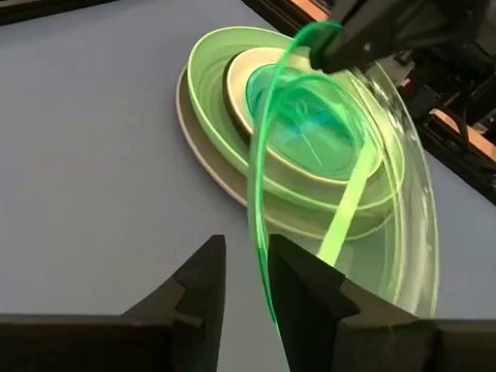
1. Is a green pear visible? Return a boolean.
False
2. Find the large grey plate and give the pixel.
[194, 140]
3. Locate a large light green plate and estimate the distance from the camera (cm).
[210, 71], 34 cm
